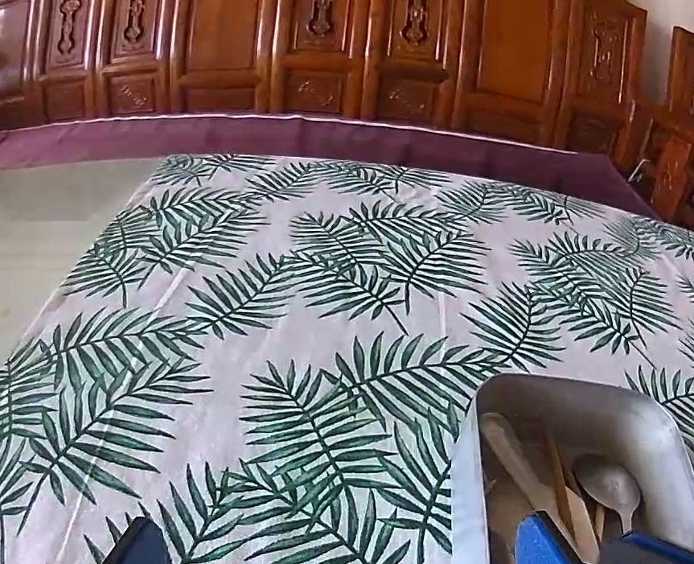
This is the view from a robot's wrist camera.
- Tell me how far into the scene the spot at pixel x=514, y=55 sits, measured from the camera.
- 108.5cm.
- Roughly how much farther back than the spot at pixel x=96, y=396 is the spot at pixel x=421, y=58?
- 83.9cm.
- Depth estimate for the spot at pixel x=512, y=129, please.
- 114.8cm.
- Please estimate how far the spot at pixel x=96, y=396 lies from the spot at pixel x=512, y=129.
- 113.8cm.
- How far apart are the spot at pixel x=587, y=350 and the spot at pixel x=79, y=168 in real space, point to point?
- 61.1cm.
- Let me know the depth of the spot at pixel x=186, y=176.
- 53.9cm.
